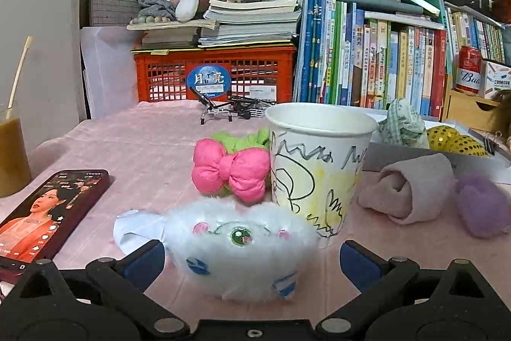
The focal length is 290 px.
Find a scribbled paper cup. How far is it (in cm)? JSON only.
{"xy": [317, 166], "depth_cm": 16.4}
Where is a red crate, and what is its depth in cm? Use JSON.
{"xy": [214, 72], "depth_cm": 61.0}
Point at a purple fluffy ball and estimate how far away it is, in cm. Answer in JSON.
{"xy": [484, 206], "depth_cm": 18.5}
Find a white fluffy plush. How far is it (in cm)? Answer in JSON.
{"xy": [241, 248], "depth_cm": 14.3}
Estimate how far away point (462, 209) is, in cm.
20.0
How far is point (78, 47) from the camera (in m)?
0.447
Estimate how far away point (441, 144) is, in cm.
35.8
